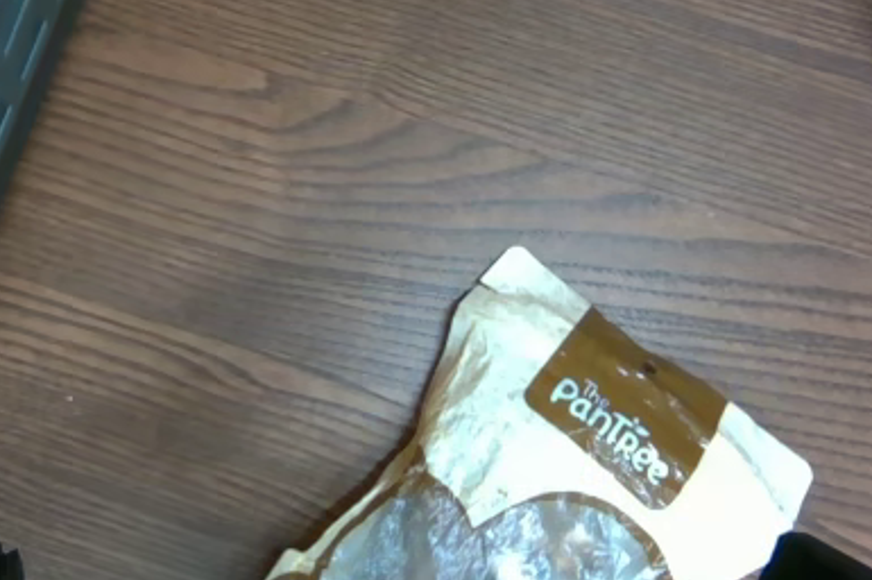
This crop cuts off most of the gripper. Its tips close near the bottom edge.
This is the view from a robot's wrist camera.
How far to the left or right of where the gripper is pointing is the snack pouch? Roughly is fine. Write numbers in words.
Nine centimetres to the right.
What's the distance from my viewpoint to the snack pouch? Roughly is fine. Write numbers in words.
Twenty-eight centimetres.
